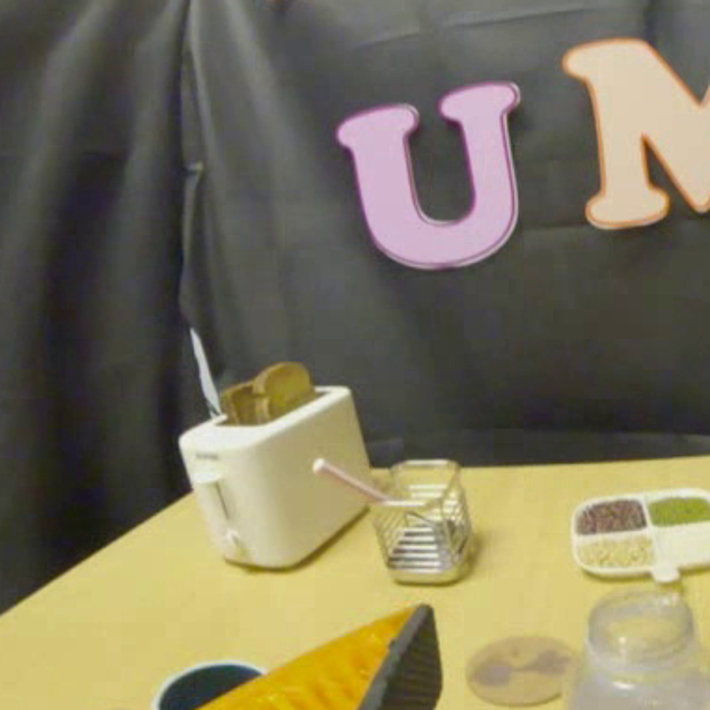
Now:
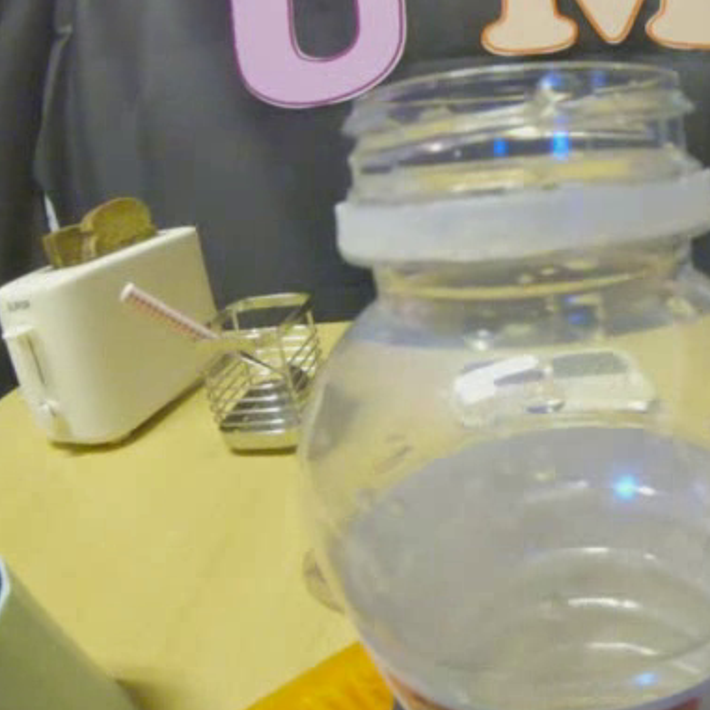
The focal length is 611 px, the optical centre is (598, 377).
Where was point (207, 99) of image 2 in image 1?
[340, 251]
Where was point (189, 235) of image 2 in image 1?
[345, 395]
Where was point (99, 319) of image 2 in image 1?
[279, 470]
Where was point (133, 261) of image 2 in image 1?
[305, 423]
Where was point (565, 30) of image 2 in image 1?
[658, 202]
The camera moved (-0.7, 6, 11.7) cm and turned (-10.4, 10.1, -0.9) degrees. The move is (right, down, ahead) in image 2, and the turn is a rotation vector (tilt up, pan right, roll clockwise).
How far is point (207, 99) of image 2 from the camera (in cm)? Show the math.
Same point in image 1: (340, 251)
Lens distortion: too large to triangulate
Depth ≈ 65.2 cm
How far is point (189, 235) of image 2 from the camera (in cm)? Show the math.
Same point in image 1: (345, 395)
Lens distortion: too large to triangulate
Depth ≈ 49.2 cm
